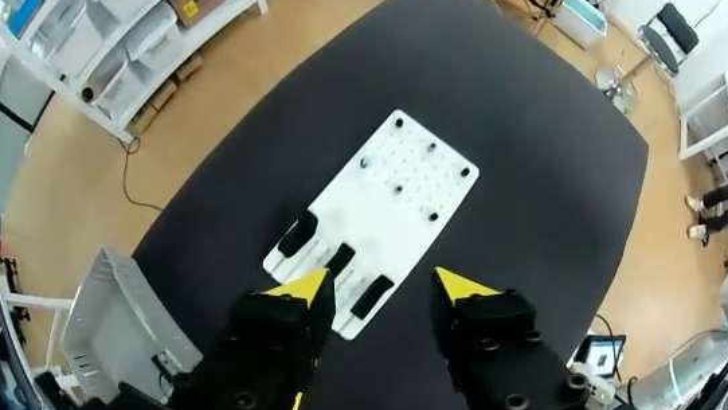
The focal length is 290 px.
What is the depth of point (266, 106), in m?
0.42
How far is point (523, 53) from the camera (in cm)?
50.1
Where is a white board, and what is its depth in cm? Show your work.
Location: (391, 199)
Edge pixels: (329, 183), (418, 260)
Size in pixels = √((418 − 329)² + (260 − 183)²) = 118 px
Actual size ≈ 16.0 cm
Distance = focal length × actual size ÷ size in pixels = 290 × 16.0 ÷ 118 = 39.3 cm
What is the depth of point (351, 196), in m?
0.38
